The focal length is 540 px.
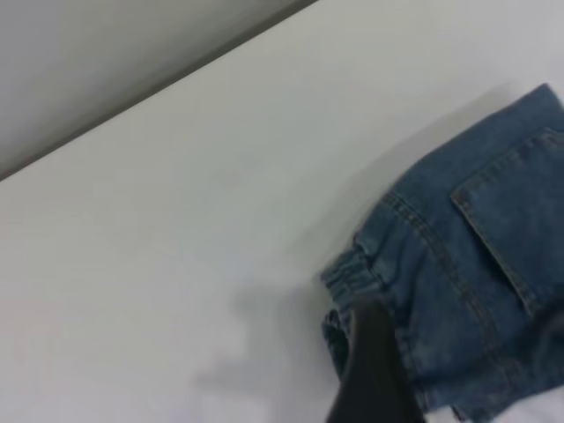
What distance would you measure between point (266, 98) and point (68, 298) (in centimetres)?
25.9

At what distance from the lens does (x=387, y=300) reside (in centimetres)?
43.2

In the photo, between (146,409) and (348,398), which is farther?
(146,409)

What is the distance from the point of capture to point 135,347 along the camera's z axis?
0.460 m

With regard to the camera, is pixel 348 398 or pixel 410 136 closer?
pixel 348 398

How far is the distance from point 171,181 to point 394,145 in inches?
8.32

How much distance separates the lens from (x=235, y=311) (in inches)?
18.33

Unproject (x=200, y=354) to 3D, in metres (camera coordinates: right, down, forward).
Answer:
(-0.074, 0.115, 0.455)

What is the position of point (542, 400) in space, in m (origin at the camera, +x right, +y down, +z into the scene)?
(0.202, 0.146, 0.434)

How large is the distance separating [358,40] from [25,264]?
0.379 m

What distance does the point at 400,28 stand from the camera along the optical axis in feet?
1.783

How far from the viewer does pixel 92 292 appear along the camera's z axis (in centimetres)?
47.6

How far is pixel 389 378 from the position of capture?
0.306 feet

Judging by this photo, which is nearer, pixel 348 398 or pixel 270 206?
pixel 348 398

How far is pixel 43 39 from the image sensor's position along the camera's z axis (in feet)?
1.514

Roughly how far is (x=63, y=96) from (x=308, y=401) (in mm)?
371

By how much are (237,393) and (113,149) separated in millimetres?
255

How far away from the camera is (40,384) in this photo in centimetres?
45.2

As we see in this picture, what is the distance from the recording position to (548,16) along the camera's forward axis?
538mm

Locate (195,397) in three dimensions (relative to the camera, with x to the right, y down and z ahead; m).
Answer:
(-0.076, 0.147, 0.442)

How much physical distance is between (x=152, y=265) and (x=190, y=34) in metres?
0.238
